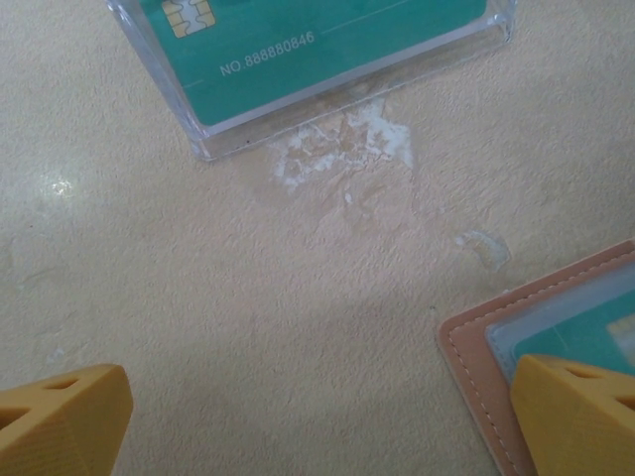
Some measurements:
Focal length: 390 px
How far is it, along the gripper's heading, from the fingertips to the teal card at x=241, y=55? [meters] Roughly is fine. 0.04 meters.
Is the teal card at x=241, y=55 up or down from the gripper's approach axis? Up.
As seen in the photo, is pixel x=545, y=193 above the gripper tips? Yes.
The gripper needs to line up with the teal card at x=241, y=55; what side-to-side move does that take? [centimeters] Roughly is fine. Left 2 centimeters.
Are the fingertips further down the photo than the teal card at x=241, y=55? Yes.
